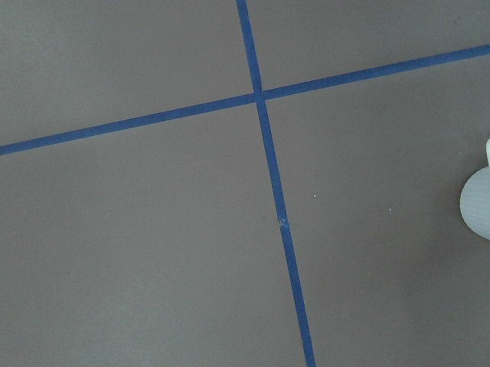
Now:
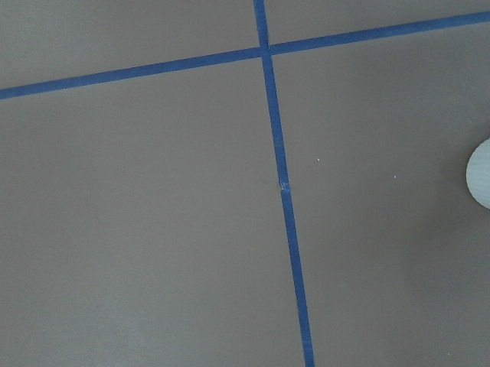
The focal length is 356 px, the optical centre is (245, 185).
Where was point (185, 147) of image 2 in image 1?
[188, 189]
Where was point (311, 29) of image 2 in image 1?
[301, 74]
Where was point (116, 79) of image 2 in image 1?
[122, 128]
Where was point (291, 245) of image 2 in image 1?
[292, 279]
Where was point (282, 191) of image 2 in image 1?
[282, 227]
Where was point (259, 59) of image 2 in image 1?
[254, 104]
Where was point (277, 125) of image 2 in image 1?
[274, 165]
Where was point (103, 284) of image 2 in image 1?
[117, 320]
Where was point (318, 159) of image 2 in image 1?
[314, 195]
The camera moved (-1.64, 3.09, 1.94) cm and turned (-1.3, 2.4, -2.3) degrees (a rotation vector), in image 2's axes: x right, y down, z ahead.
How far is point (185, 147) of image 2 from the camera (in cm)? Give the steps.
Same point in image 1: (188, 189)
Lens distortion: small
Corrected for the turn = (188, 189) rotated by (1.3, -2.4, 2.3) degrees = (173, 178)
Parallax in y = 178 − 147 = 31 px
Pixels from centre = 178 − 185 = -7 px
Depth = (focal length × move down − pixels from centre × move ahead) ÷ parallax = (356 × 3.09 − (-7) × 1.94) ÷ 31 = (1100.04 − (-13.58)) ÷ 31 = 1113.62 ÷ 31 = 35.9 cm
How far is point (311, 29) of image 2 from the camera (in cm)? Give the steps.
Same point in image 1: (301, 74)
Lens distortion: small
Corrected for the turn = (301, 74) rotated by (1.3, -2.4, 2.3) degrees = (291, 68)
Parallax in y = 68 − 29 = 39 px
Pixels from centre = 68 − 185 = -117 px
Depth = (focal length × move down − pixels from centre × move ahead) ÷ parallax = (356 × 3.09 − (-117) × 1.94) ÷ 39 = (1100.04 − (-226.98)) ÷ 39 = 1327.02 ÷ 39 = 34.0 cm
